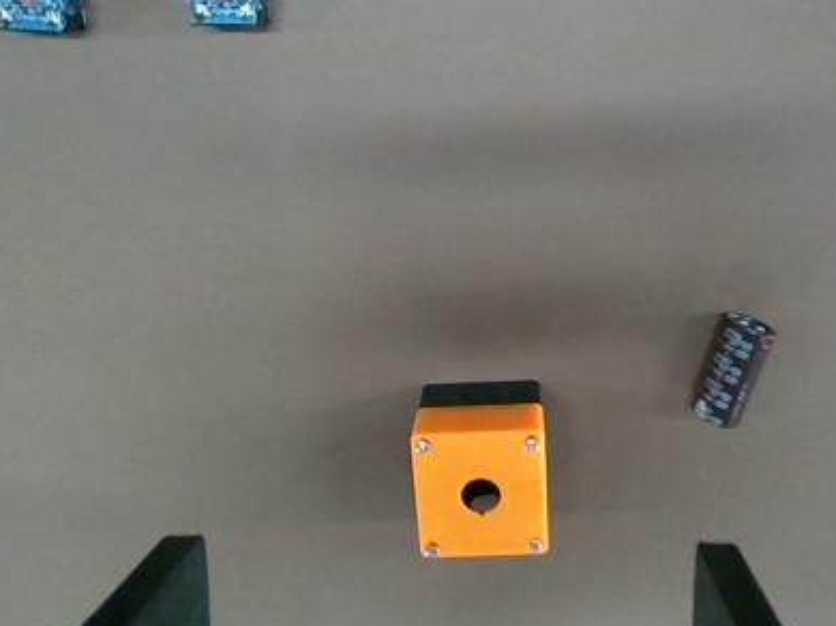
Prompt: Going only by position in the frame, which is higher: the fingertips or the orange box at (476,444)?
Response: the orange box at (476,444)

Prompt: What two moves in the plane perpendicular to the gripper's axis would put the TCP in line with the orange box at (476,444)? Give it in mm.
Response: left 6 millimeters / down 71 millimeters

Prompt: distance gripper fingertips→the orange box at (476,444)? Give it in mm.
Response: ~284 millimeters

